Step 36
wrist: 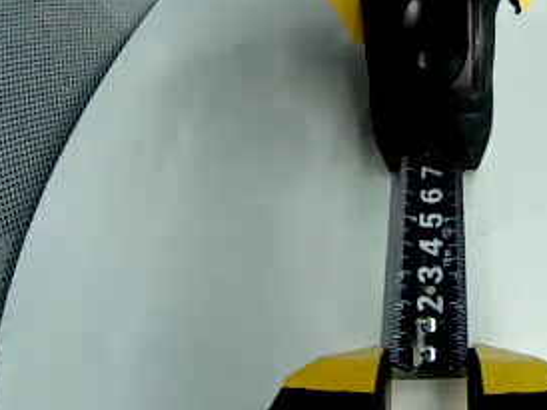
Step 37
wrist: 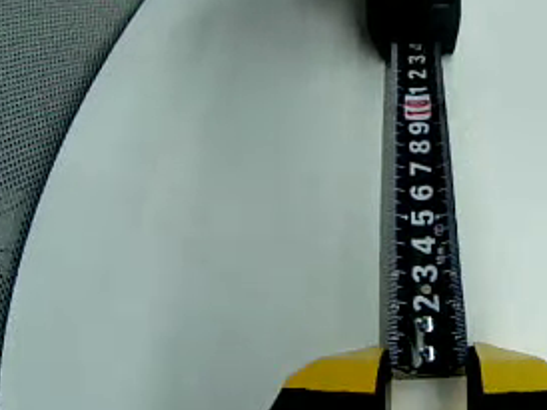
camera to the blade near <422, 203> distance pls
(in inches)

5.4

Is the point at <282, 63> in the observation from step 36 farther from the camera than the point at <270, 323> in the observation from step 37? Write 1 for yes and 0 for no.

1

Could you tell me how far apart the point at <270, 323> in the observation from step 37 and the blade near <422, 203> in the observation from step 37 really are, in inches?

2.7

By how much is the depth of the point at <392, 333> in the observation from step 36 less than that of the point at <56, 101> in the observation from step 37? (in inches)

6.8

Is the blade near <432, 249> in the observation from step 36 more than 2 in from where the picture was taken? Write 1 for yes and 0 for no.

1

